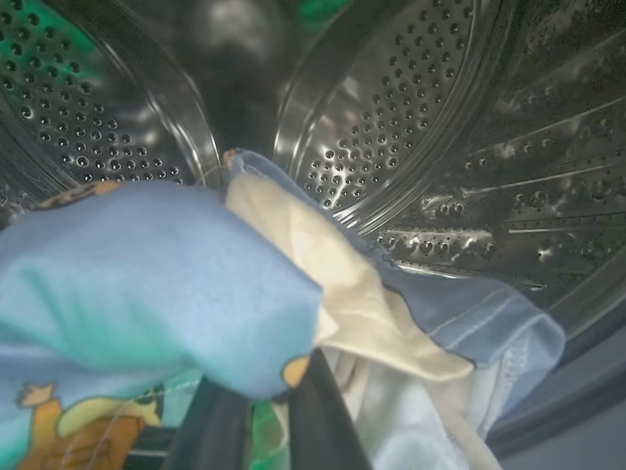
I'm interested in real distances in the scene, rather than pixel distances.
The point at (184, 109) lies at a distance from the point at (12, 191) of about 0.156 metres.
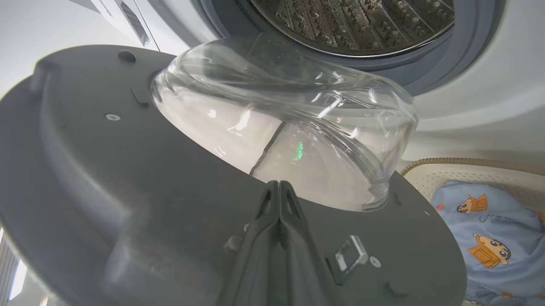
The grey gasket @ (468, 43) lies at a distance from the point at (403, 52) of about 0.141 metres.
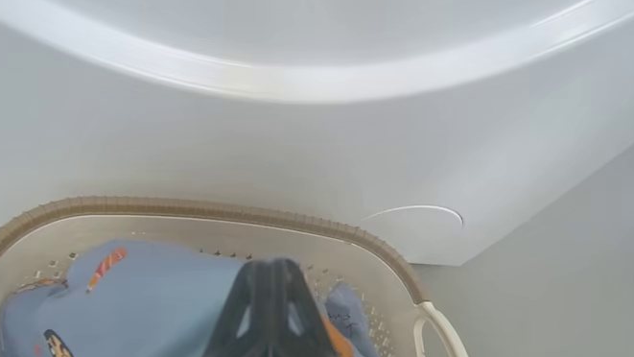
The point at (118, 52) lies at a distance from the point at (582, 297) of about 0.582 metres.
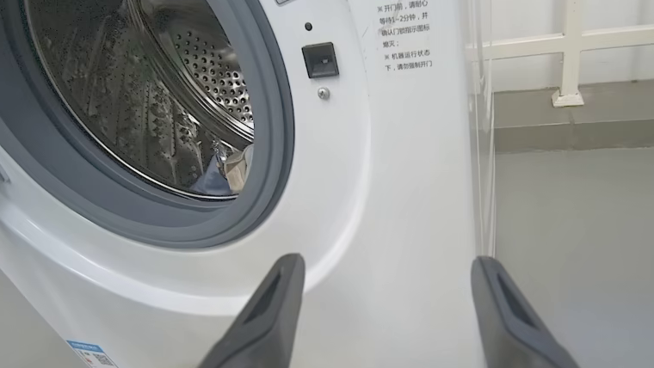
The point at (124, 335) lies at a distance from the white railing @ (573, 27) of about 1.030 metres.
